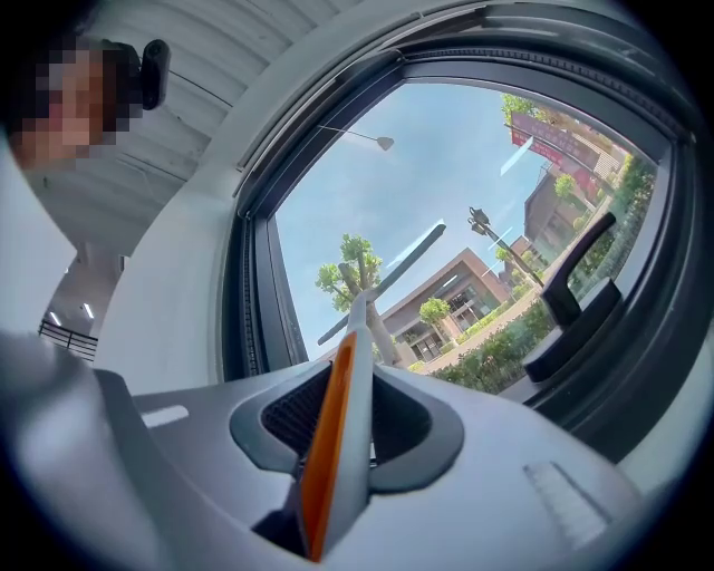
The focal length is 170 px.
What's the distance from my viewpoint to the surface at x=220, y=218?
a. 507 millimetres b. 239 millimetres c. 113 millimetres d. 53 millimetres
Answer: a.
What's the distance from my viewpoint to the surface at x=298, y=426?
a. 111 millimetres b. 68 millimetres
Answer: b.
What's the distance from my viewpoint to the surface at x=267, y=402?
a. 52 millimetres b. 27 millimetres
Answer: a.
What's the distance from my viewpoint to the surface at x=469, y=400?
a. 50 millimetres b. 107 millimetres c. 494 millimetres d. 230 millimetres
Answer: a.
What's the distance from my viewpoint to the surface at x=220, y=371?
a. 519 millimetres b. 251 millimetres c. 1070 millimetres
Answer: b.
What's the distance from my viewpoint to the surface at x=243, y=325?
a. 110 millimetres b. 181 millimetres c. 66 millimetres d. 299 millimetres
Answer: d.
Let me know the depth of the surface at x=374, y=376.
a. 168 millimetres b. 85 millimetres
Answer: b.
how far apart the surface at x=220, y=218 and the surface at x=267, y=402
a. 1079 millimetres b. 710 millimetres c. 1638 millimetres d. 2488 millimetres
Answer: b.
